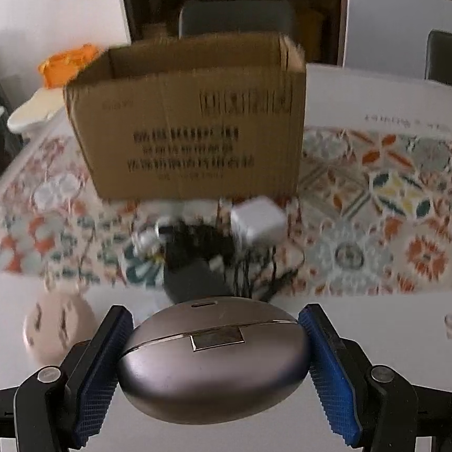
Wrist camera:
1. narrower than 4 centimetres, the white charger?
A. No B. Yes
A
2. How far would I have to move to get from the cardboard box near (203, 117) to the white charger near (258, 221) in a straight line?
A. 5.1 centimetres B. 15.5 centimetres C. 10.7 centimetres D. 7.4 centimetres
C
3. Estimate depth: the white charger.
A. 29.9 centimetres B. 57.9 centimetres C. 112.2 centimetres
A
